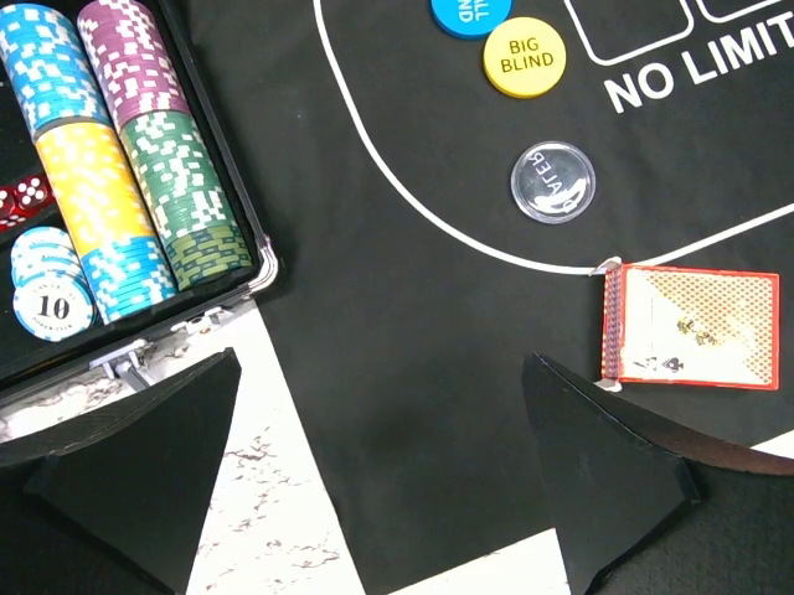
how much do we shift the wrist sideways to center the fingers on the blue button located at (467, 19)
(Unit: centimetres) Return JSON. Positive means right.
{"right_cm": 4.8}
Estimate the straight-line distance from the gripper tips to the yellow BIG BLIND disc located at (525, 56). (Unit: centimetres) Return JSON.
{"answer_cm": 24.1}
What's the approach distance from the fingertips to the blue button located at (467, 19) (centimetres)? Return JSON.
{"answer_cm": 24.6}
